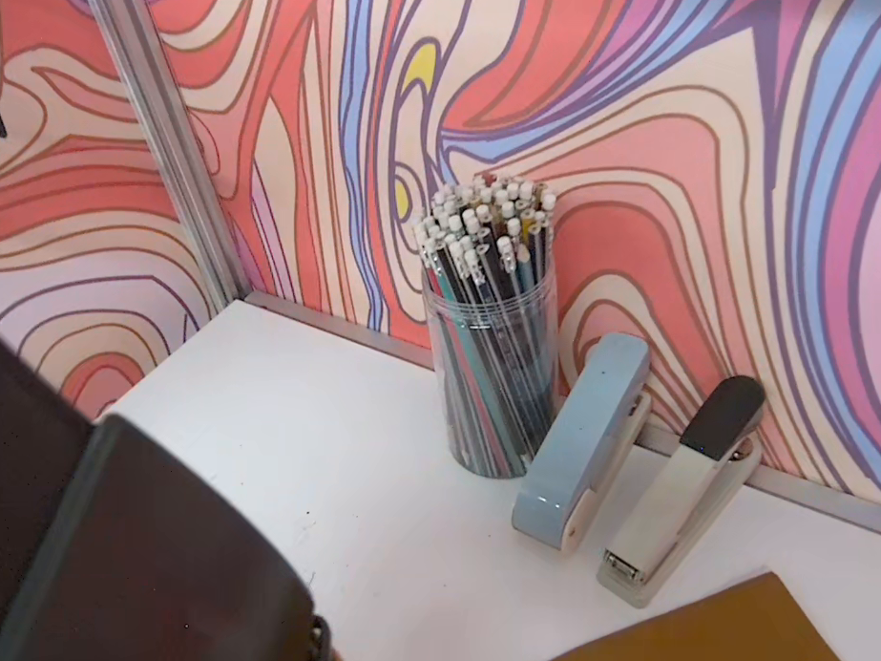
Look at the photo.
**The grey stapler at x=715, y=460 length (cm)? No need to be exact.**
15 cm

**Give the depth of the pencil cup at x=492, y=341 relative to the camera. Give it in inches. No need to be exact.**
16 in

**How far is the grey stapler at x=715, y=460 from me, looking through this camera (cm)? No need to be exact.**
39 cm

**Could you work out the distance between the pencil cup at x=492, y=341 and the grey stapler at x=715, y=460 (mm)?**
153 mm

